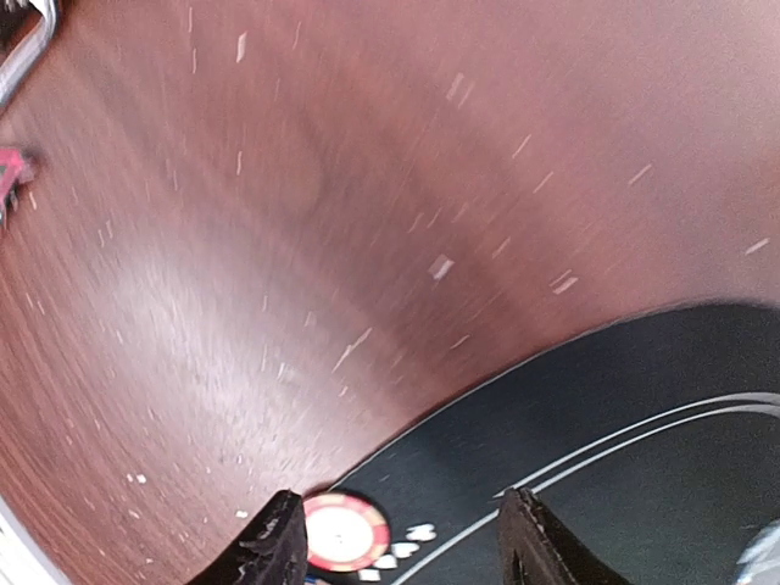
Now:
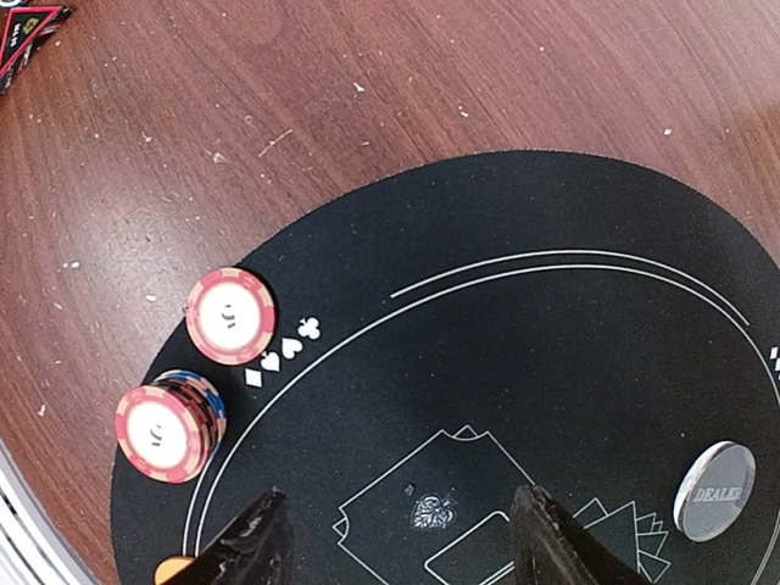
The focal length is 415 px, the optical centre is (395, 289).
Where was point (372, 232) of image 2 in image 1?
[477, 441]
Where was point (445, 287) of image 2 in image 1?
[551, 476]
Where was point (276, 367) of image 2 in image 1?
[391, 565]
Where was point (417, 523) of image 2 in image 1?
out of view
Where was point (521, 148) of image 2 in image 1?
[623, 314]
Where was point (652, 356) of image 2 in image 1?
[727, 476]
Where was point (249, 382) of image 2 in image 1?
[365, 577]
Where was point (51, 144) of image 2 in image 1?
[66, 341]
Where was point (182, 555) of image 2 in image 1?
out of view
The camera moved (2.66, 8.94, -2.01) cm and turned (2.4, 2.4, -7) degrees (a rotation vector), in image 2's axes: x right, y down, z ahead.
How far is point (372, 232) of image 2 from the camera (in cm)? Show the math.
Match in image 1: (477, 441)
Lens distortion: too large to triangulate
Depth by eye ≈ 16.6 cm
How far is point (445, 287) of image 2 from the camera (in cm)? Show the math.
Match in image 1: (551, 476)
Lens distortion: too large to triangulate
Depth by eye ≈ 16.7 cm
